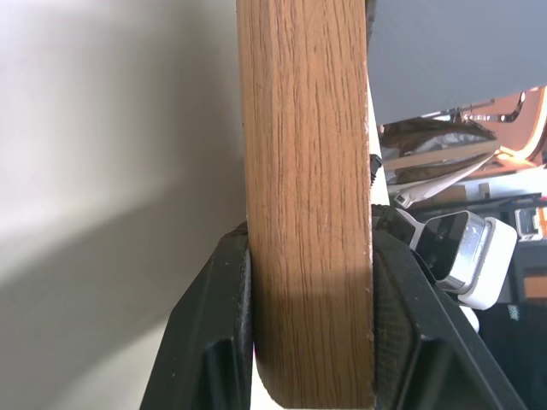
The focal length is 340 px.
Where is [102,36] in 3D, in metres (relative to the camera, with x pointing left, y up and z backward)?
(0.051, 0.051, -0.100)

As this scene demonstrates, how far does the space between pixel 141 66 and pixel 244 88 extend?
55 mm

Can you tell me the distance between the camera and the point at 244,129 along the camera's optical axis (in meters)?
0.077

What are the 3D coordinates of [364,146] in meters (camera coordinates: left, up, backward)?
(-0.019, 0.012, -0.069)

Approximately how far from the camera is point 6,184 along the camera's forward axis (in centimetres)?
7.3

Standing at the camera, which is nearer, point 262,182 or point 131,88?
point 262,182

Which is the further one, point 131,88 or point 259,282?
point 131,88

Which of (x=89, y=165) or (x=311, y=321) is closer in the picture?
(x=311, y=321)

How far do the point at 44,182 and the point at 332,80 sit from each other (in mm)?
72

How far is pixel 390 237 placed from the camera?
80 mm

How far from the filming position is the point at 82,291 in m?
0.085

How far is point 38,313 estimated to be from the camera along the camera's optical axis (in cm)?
7.6

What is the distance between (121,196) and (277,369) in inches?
2.57

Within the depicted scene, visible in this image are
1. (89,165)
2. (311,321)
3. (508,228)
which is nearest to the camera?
(311,321)

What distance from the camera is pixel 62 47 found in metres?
0.089

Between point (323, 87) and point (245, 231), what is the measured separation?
0.039 meters

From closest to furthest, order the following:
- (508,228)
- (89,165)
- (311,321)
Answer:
(311,321), (89,165), (508,228)

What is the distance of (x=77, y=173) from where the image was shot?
89mm

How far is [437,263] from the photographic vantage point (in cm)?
17.4

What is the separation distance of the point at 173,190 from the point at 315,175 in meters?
0.065

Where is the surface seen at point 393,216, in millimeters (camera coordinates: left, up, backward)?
(-78, -7, -219)

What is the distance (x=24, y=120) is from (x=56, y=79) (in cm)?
1.6

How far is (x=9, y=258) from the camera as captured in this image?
7.3cm
